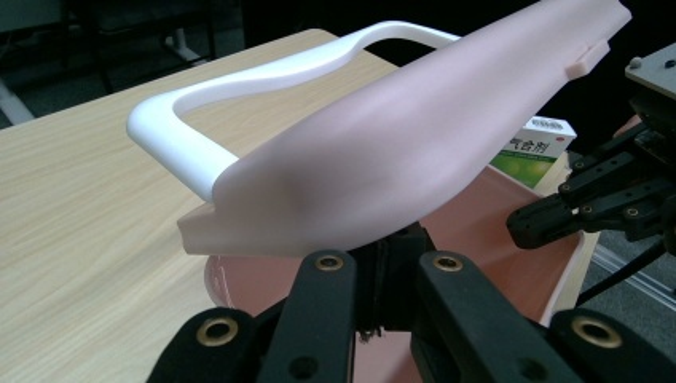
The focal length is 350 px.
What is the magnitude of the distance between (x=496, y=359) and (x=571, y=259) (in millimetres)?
221

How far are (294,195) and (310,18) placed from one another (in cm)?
123.7

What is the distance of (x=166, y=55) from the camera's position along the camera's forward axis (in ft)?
5.754

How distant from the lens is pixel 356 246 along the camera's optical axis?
0.274 ft

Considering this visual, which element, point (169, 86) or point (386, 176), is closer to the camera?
point (386, 176)

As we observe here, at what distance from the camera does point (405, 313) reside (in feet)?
0.275

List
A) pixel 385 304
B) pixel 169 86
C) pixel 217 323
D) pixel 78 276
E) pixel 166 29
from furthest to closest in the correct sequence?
1. pixel 166 29
2. pixel 169 86
3. pixel 78 276
4. pixel 385 304
5. pixel 217 323

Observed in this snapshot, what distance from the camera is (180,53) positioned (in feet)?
5.840

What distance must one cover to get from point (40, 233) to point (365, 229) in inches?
14.68

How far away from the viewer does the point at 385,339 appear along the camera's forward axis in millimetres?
296

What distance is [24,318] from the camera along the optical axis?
0.269 meters

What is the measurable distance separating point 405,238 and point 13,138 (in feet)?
1.660

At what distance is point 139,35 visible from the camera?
1.142 metres

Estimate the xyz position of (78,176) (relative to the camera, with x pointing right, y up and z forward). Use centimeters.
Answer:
(-28.0, 1.7, 37.1)

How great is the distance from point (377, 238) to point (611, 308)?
1374 mm

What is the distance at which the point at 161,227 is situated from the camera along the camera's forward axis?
0.341 meters

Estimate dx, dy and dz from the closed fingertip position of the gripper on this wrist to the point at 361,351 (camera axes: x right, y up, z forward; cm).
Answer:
(0.9, -12.5, 17.1)

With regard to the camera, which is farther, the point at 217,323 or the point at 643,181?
the point at 643,181

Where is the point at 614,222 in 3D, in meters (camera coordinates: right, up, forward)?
(0.181, -0.020, 0.225)

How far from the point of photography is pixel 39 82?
57.44 inches

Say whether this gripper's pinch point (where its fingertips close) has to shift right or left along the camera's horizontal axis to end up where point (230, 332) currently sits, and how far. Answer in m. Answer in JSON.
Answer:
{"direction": "left", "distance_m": 0.028}

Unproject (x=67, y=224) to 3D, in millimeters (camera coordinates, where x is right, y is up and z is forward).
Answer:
(-260, -31, 330)

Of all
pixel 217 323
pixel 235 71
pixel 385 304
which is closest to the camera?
pixel 217 323

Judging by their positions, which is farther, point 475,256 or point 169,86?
point 169,86

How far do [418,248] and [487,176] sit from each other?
22.0 centimetres

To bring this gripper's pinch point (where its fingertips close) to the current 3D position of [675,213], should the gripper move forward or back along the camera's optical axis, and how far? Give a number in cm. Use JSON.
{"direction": "forward", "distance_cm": 8.6}

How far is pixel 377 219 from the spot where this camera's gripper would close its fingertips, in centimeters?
3.6
